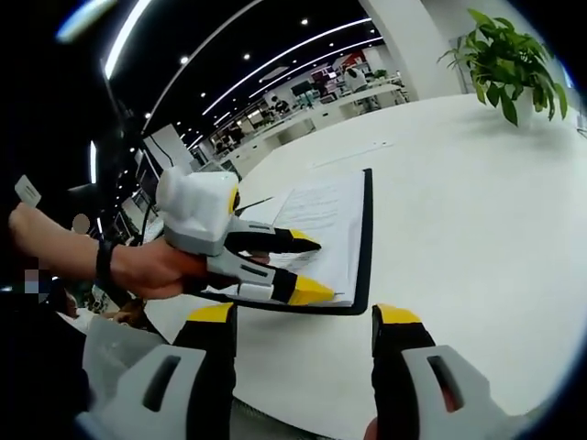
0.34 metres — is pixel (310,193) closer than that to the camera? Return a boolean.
false
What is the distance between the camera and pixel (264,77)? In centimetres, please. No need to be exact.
474 centimetres
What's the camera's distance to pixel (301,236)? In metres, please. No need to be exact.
0.26 metres
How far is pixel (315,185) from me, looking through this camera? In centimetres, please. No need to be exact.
44 centimetres
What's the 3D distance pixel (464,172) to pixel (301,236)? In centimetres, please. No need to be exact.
30 centimetres
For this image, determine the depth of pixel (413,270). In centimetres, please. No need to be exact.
18 centimetres
